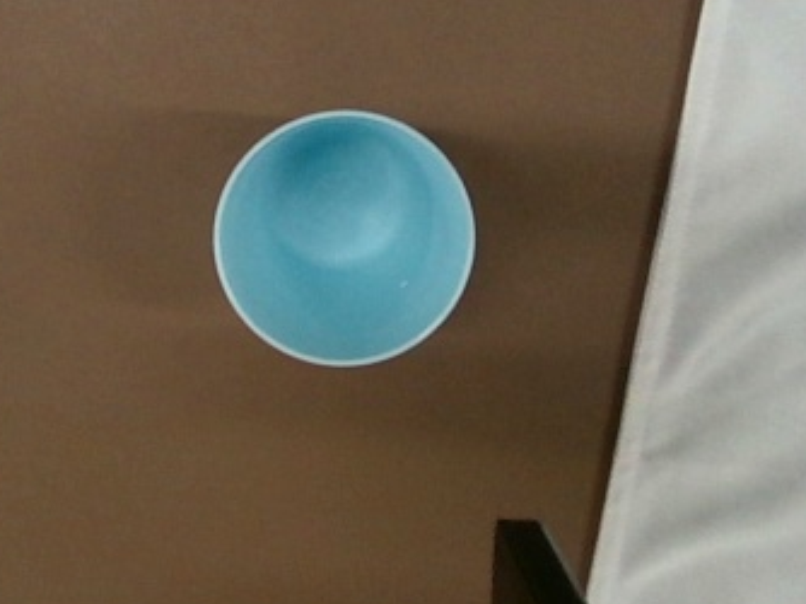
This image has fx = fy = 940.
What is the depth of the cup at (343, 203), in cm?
34.0
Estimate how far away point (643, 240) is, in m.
0.36
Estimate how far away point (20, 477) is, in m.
0.38
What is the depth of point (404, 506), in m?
0.38
